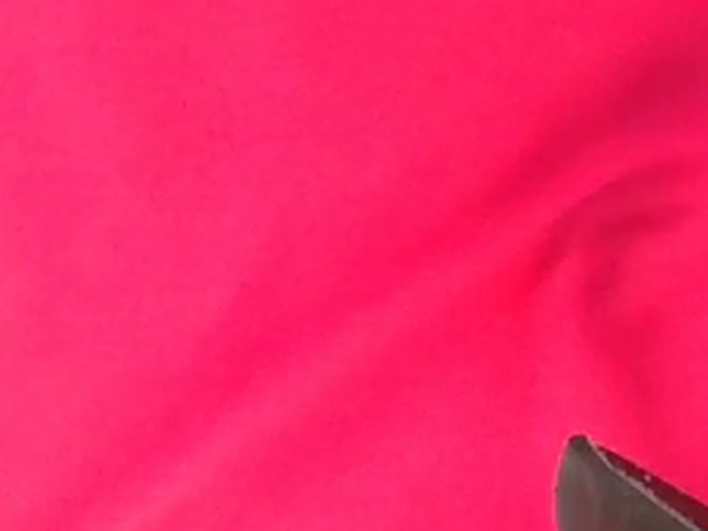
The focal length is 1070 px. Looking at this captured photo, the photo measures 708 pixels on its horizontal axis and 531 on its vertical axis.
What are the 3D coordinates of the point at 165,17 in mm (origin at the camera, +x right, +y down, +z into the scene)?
(-43, -56, 245)

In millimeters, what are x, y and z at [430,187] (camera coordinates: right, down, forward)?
(16, -16, 232)

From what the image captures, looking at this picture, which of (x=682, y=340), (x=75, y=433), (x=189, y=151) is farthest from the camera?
(x=75, y=433)

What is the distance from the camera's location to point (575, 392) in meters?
0.230

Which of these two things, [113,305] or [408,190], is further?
[113,305]

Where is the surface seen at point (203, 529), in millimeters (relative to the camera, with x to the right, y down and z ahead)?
(-38, 67, 268)

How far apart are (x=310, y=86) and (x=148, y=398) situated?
89 mm

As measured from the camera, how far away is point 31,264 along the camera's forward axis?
0.270 m

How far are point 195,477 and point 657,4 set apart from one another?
0.152 meters

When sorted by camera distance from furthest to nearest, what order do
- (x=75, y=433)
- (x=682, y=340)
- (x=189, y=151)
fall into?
(x=75, y=433)
(x=189, y=151)
(x=682, y=340)

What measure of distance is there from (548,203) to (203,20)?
8.6cm

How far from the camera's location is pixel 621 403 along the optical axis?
0.227m

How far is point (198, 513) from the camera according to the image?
10.53 inches

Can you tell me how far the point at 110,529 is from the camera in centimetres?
27.7

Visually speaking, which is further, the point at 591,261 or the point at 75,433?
the point at 75,433

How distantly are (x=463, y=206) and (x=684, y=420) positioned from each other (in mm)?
63

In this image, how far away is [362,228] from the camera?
23.9cm

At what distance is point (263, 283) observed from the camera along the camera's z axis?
249mm

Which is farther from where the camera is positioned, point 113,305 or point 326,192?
point 113,305

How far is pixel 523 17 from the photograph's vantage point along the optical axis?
0.711 ft

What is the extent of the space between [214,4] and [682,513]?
0.164 meters

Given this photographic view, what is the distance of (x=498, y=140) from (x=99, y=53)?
0.318 ft

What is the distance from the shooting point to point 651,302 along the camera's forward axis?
22.0 centimetres
